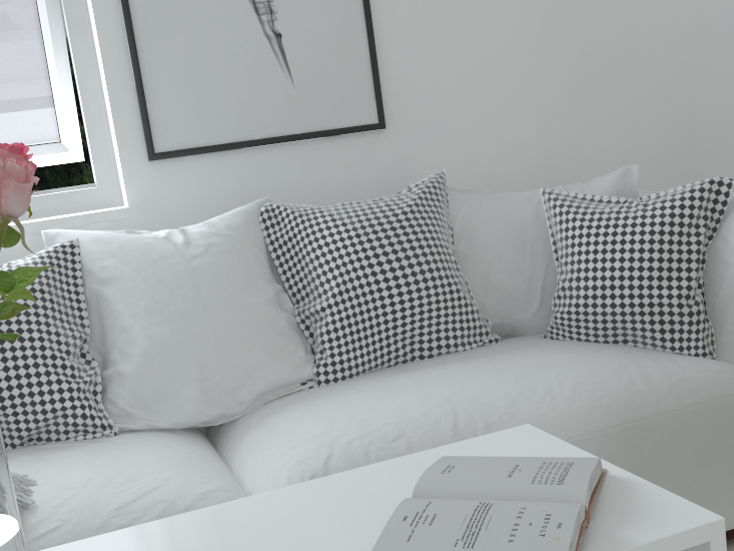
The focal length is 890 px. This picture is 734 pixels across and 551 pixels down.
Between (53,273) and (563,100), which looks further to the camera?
(563,100)

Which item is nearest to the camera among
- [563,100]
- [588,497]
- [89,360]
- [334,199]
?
[588,497]

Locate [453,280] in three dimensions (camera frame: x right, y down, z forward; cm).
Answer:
(21, 1, 222)

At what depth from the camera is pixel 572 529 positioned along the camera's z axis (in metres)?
1.00

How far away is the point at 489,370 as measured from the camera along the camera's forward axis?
2.00 meters

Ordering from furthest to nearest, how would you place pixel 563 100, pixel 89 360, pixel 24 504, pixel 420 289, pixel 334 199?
pixel 563 100 → pixel 334 199 → pixel 420 289 → pixel 89 360 → pixel 24 504

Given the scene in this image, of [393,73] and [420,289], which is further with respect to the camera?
[393,73]

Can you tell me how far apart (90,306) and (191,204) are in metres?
0.56

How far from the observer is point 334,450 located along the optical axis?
1718mm

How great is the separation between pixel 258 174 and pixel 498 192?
0.70 m

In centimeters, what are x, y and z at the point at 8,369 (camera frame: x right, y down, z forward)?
(-78, 20, 190)

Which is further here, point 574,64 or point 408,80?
point 574,64

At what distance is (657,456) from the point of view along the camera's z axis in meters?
1.87

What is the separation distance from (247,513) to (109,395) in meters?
0.83

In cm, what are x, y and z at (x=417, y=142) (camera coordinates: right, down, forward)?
(16, -41, 278)

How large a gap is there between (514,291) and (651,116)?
43.8 inches

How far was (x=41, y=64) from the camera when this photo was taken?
108 inches

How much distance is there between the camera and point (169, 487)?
1.63 m

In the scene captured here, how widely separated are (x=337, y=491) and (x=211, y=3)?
1683 millimetres

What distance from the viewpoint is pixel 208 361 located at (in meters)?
2.00

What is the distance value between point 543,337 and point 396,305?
41 cm

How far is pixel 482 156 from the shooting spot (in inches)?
113

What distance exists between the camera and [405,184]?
9.12ft
